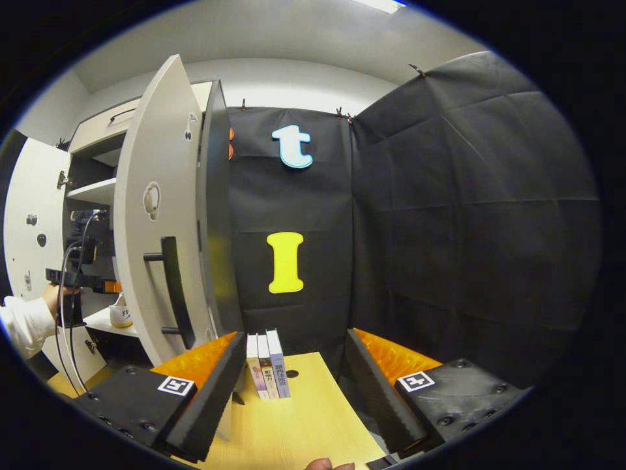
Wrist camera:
camera to the spot at pixel <309, 278> distance pls
Use cm.
103.5

camera to the spot at pixel <220, 267> distance pls
Use cm.
47.2

camera to the spot at pixel <324, 245> distance pls
Use cm.
106.8

camera to the spot at pixel <285, 223> distance pls
Use cm.
99.7

camera to the spot at pixel <233, 320> distance pls
Use cm.
52.4

camera to the spot at pixel <448, 324> distance pls
Use cm.
54.7

Where along the depth axis is the spot at pixel <413, 123>, counting from the camera? Use cm.
69.5

How distant is the spot at pixel <285, 223> from the spot at pixel <324, 245>? Use cm.
23.7

